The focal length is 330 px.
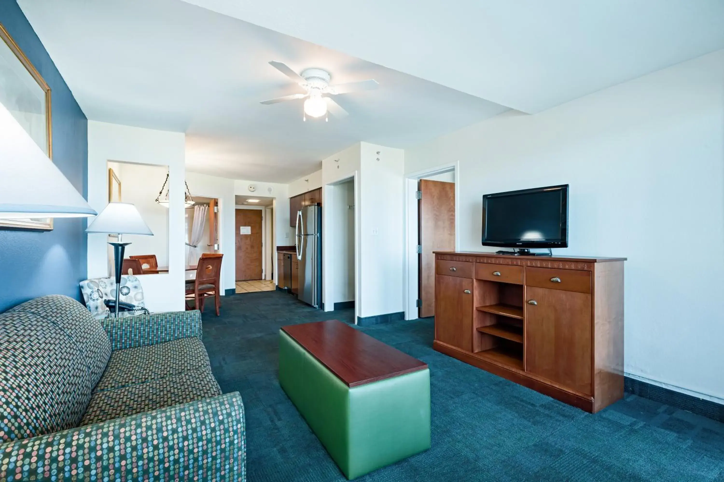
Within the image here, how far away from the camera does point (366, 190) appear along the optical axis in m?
4.39

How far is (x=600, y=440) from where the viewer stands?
1866 mm

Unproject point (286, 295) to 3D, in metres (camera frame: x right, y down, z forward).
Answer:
(-1.55, 1.11, 6.75)

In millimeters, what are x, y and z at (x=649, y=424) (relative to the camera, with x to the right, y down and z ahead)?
(1761, 1127, 2025)

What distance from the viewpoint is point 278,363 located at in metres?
3.06

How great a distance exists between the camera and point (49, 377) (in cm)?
117

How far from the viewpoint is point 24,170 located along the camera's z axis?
723 millimetres

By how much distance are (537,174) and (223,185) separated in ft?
18.9

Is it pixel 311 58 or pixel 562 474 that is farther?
pixel 311 58

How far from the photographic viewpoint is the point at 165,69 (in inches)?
95.9

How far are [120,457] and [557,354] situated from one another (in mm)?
2550

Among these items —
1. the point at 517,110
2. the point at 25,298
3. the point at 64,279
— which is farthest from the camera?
the point at 517,110

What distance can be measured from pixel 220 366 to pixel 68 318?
1.56 meters

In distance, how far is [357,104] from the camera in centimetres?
309

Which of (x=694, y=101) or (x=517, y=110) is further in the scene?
(x=517, y=110)

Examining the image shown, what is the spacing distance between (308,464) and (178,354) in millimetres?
1004

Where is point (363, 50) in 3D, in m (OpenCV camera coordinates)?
(0.01, -1.13, 1.96)

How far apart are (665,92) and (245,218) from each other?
8.57 m

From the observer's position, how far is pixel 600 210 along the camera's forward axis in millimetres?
2605

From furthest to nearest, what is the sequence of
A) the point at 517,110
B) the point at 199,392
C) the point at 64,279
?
the point at 517,110, the point at 64,279, the point at 199,392

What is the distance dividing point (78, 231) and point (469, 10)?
139 inches

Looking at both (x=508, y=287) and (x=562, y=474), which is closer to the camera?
(x=562, y=474)

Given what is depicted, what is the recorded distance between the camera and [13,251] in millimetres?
1681
